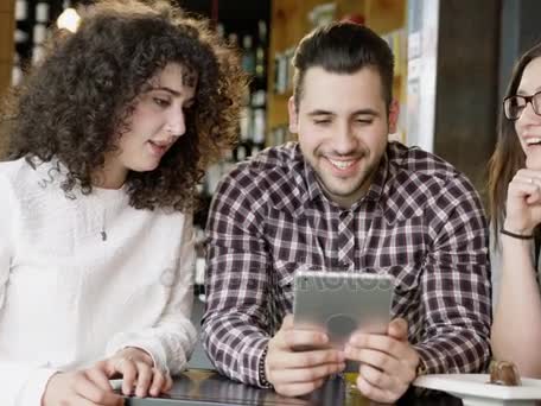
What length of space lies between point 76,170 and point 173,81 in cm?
27

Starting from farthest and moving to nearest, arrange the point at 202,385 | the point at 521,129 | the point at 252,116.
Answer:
the point at 252,116 > the point at 521,129 > the point at 202,385

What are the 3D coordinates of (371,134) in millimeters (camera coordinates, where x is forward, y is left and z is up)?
(2339, -216, 145)

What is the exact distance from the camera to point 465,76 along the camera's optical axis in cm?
454

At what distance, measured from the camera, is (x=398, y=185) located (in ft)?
8.03

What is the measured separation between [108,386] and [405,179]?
90 cm

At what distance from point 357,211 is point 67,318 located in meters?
0.68

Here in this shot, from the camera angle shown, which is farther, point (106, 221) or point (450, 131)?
point (450, 131)

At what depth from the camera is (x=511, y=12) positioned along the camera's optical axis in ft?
14.6

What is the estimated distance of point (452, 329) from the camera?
224cm

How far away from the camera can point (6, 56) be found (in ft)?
21.8

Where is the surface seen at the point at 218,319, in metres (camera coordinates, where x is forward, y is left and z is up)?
(2.24, 0.10, -0.24)

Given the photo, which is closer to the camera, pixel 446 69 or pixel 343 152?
pixel 343 152

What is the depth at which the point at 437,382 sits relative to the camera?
70.7 inches

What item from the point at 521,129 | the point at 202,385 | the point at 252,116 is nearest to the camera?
the point at 202,385

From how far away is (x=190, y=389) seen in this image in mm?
1940

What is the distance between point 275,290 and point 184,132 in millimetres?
418

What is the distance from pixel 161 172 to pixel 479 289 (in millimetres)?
715

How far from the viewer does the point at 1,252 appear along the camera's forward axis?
210 centimetres

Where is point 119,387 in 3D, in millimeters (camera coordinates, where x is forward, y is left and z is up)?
(1929, 265, -323)

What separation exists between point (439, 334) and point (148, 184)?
677 mm

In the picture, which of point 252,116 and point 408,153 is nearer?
point 408,153

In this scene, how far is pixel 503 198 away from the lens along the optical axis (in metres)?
2.52
